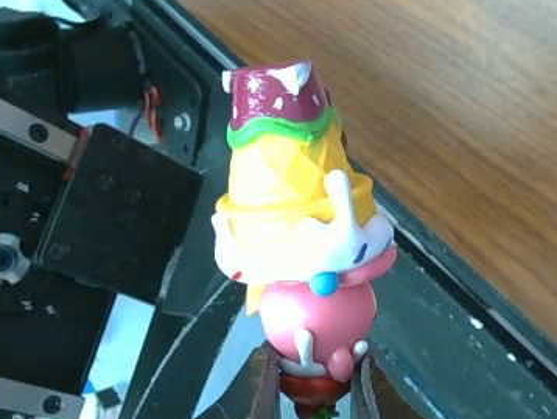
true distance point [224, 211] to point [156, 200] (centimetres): 8.6
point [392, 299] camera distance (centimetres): 33.2
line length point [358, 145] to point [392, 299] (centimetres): 8.6
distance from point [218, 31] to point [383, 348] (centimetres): 23.6
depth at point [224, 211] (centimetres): 13.1
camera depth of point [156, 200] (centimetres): 21.1
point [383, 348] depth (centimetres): 34.4
